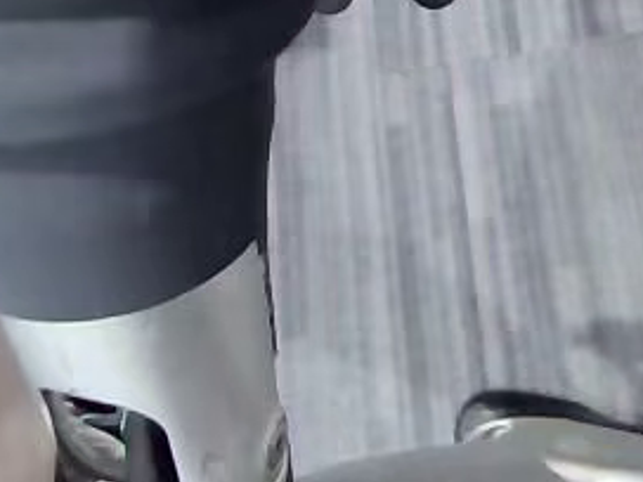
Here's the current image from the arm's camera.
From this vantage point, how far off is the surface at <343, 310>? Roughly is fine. 69 cm.
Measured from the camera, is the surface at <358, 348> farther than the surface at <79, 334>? Yes.
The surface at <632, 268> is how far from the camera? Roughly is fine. 61 cm.
